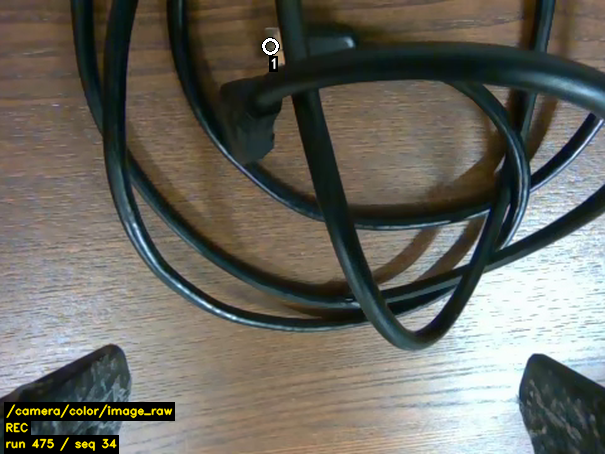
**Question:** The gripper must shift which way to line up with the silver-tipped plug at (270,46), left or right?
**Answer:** left

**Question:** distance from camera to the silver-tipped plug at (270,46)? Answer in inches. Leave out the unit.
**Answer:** 5.2

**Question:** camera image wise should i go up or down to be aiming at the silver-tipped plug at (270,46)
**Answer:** up

